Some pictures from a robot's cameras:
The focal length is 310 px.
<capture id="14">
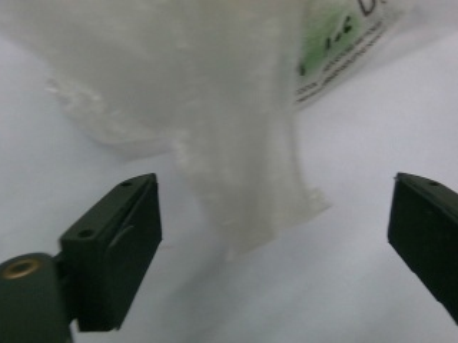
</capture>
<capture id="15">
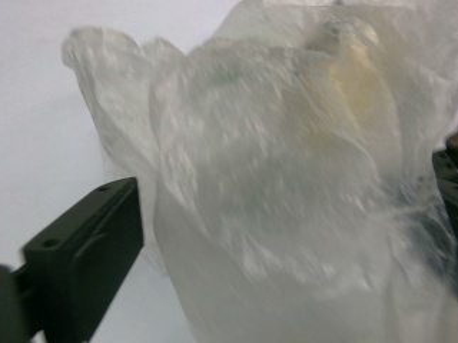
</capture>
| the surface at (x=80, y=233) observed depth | 0.067 metres. |
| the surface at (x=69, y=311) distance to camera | 0.064 metres. |
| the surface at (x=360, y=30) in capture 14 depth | 0.197 metres. |
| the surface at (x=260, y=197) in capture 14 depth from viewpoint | 0.155 metres. |
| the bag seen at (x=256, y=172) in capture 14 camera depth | 0.162 metres. |
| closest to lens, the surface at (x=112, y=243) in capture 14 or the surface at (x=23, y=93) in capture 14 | The surface at (x=112, y=243) in capture 14. |
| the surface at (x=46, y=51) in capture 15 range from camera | 0.304 metres. |
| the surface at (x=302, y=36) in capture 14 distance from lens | 0.166 metres. |
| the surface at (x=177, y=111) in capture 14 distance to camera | 0.174 metres. |
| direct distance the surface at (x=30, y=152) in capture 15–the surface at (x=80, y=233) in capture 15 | 0.225 metres. |
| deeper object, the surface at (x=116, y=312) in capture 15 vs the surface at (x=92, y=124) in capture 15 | The surface at (x=92, y=124) in capture 15. |
